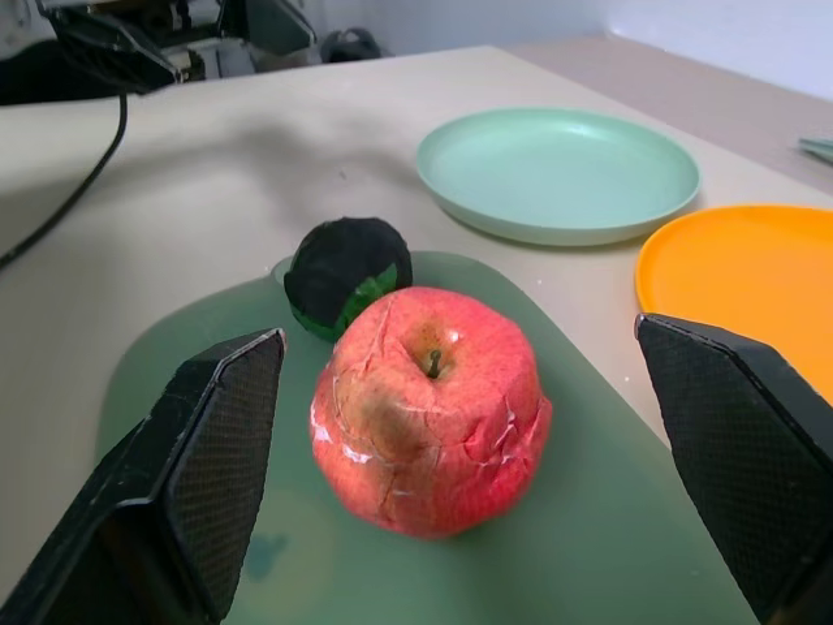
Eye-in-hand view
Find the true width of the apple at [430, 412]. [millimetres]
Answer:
The estimated width of the apple at [430, 412] is 75 mm.
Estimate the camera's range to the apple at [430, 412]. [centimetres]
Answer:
The camera is separated from the apple at [430, 412] by 14.2 cm.
